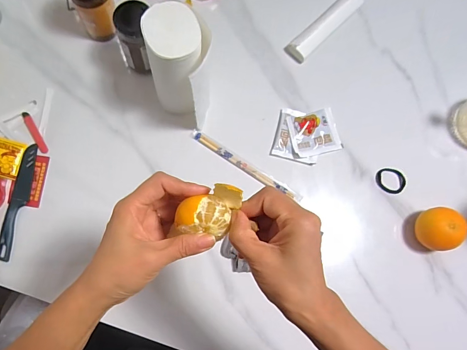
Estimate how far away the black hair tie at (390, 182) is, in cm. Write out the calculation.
Opposite edges: (375, 181), (406, 181)
Actual span ≈ 5.5 cm
Apparent span = 406 - 375 = 31 px
Focal length ≈ 310 px
Distance = focal length · actual span / apparent span = 310 · 5.5 / 31 = 55.0 cm
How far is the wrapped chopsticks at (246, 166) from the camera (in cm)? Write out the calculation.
Opposite edges: (193, 134), (299, 200)
Actual span ≈ 21.5 cm
Apparent span = √((299 - 193)² + (200 - 134)²) = 125 px
Distance = focal length · actual span / apparent span = 310 · 21.5 / 125 = 53.3 cm
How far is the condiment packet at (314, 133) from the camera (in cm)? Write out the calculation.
Opposite edges: (290, 140), (336, 128)
Actual span ≈ 8.1 cm
Apparent span = √((336 - 290)² + (140 - 128)²) = 48 px
Distance = focal length · actual span / apparent span = 310 · 8.1 / 48 = 52.3 cm
